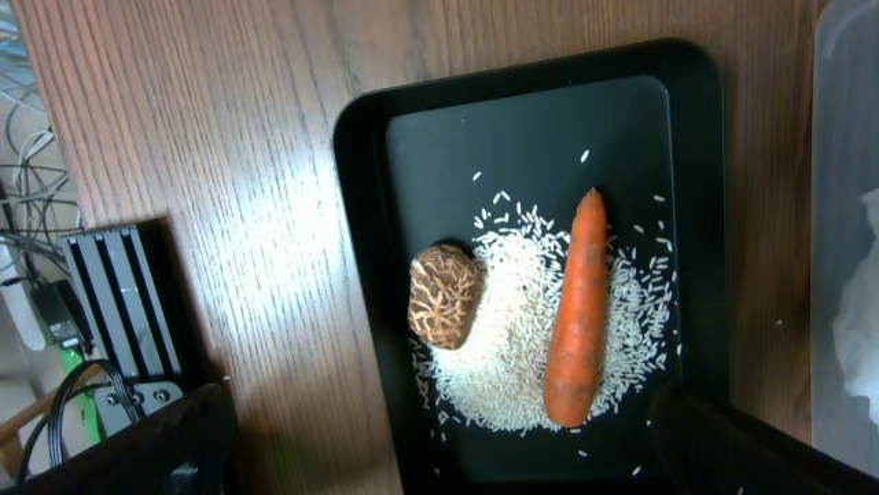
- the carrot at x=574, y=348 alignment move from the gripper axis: right: 7 cm; down: 9 cm
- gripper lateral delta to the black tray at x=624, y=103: right: 10 cm
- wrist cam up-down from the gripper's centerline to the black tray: up: 4 cm
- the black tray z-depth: 24 cm
